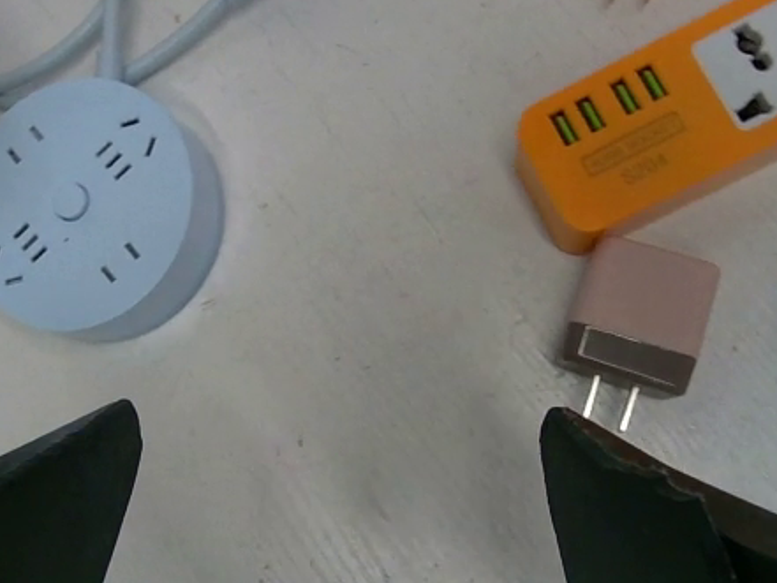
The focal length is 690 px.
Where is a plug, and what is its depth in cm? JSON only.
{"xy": [645, 296], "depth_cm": 22.1}
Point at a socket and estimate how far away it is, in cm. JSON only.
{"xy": [767, 64], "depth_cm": 22.0}
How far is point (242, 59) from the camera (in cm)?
28.7
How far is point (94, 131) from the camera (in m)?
0.264
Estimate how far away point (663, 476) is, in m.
0.103
